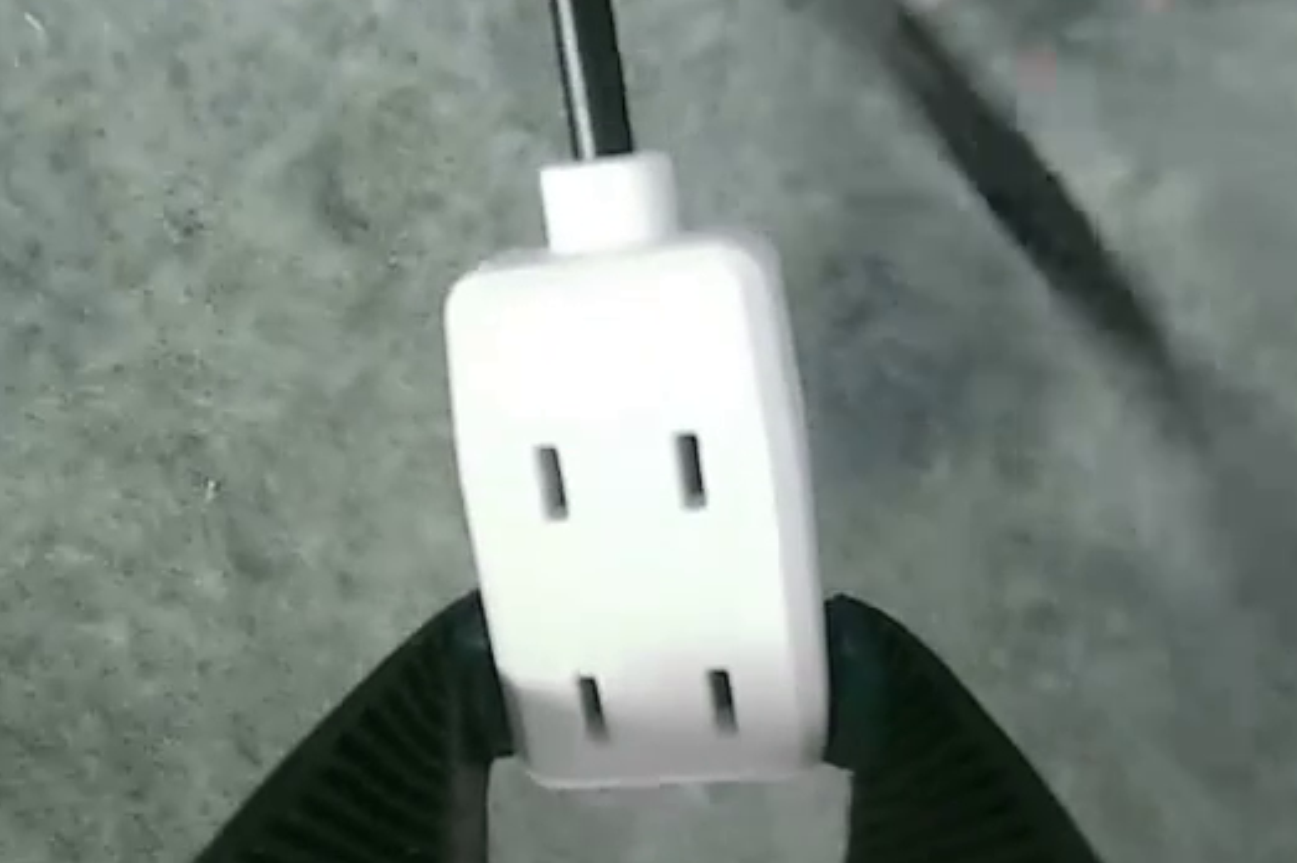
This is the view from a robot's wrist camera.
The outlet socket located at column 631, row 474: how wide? 3.3 centimetres
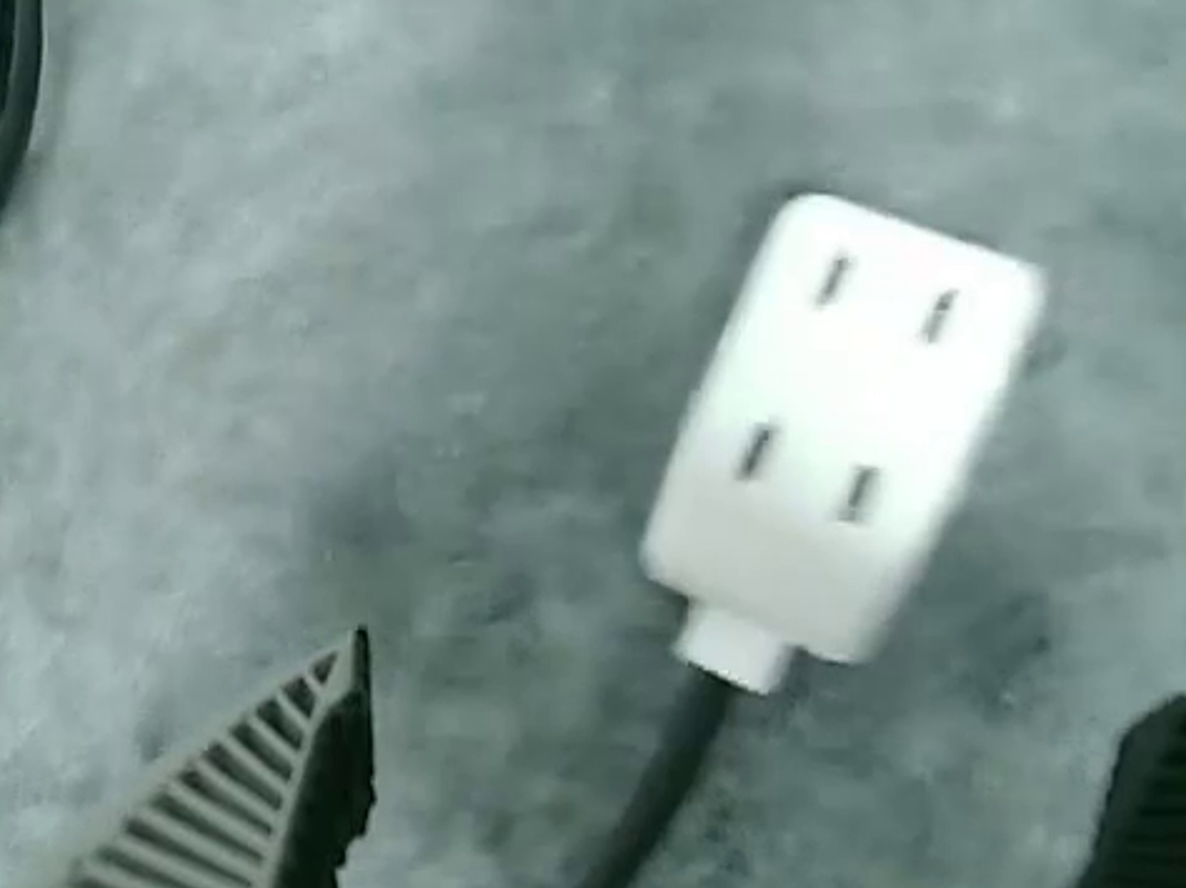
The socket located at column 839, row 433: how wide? 3.1 centimetres
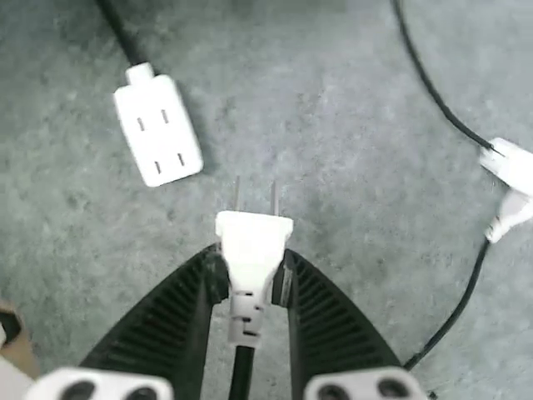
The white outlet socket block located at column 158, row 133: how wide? 3.2 centimetres
